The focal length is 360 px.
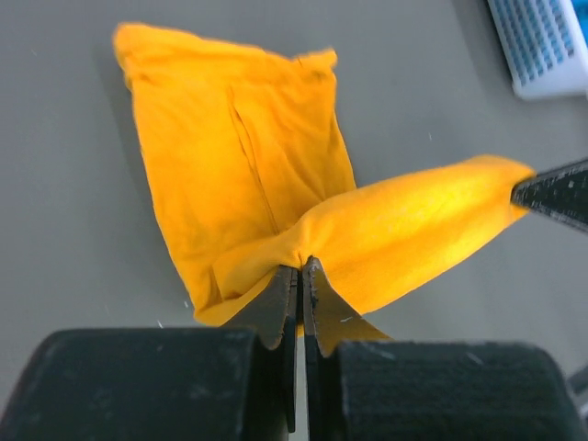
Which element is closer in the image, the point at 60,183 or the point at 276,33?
the point at 60,183

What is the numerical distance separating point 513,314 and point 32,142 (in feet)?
1.65

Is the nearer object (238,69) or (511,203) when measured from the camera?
(511,203)

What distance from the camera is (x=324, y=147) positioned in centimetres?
33.3

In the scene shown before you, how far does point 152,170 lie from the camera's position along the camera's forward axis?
0.894 ft

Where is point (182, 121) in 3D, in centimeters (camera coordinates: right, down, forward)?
(-9.2, -7.8, 28.1)

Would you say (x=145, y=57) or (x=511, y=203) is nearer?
(x=511, y=203)

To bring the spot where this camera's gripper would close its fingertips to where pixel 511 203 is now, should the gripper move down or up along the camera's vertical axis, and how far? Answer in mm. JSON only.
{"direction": "up", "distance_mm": 29}

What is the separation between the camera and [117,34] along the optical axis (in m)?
0.26

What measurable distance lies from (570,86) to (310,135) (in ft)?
1.18

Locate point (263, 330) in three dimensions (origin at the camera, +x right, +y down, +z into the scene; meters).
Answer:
(-0.008, 0.023, 0.077)

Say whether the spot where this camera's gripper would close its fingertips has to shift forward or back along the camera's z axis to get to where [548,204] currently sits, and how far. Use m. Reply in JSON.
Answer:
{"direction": "forward", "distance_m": 0.047}

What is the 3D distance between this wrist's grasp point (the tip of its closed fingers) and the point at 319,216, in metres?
0.02

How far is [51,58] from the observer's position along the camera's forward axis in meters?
0.28

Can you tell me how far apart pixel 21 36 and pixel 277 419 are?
341mm

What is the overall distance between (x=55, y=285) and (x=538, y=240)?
0.53m

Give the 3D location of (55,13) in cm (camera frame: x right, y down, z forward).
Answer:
(-19.3, -16.5, 28.2)

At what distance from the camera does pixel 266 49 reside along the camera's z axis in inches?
13.84

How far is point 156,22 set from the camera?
31.3 centimetres

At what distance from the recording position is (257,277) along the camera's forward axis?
0.15 meters

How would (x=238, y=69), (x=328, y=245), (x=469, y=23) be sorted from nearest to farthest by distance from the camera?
(x=328, y=245)
(x=238, y=69)
(x=469, y=23)

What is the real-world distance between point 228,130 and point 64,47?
0.466ft

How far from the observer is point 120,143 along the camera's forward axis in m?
0.28

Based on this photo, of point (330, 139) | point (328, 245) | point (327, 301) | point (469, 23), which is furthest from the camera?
point (469, 23)

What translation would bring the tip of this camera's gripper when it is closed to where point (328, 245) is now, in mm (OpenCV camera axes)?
(11, -9, 1)

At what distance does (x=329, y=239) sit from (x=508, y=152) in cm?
42.0

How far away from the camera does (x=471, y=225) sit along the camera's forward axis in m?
0.19
